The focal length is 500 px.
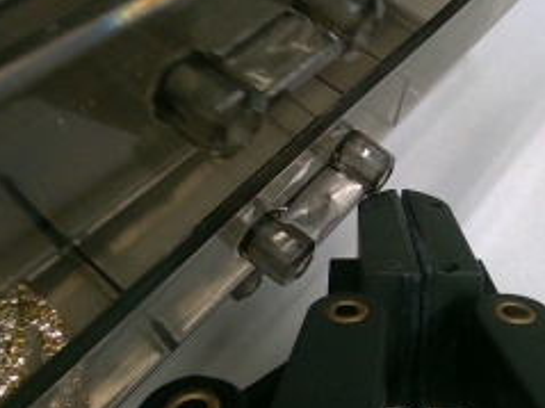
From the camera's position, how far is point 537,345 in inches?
2.24

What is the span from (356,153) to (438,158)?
3.30 inches

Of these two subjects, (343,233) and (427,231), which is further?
(343,233)

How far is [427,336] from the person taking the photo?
2.93 inches

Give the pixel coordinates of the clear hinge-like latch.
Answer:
(318, 210)

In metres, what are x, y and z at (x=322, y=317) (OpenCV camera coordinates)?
(0.007, 0.016, 0.068)

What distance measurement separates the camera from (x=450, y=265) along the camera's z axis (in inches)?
2.88

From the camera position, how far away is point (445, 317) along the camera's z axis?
2.86 inches

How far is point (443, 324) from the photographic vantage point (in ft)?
0.239

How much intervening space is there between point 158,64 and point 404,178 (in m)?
0.116

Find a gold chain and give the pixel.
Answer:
(19, 327)

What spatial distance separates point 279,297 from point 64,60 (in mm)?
103

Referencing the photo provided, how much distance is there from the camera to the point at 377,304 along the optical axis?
6.9 cm

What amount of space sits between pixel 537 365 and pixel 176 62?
0.058m

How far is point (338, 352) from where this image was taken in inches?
2.41

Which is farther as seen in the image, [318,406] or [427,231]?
[427,231]

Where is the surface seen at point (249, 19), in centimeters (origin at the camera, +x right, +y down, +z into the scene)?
(-0.3, -2.6, 7.0)

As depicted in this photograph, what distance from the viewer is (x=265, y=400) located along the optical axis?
6.1 cm

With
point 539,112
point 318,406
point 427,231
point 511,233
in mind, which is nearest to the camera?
point 318,406
